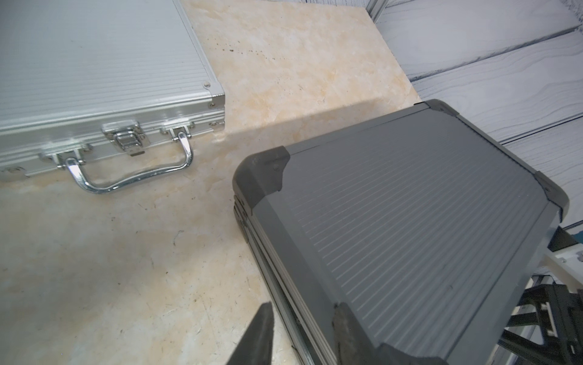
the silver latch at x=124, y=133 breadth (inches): 1.2
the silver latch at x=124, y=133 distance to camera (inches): 7.7
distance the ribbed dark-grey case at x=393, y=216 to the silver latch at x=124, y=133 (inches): 10.2
